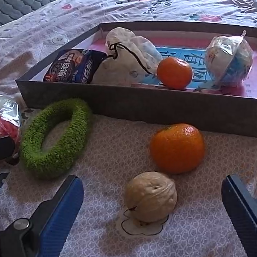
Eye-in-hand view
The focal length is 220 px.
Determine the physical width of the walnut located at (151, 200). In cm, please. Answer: 3.4 centimetres
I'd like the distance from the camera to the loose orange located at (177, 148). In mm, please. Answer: 149 millimetres
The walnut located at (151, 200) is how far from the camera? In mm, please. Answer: 127 millimetres
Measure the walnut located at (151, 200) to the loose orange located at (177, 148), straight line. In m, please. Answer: 0.040 metres
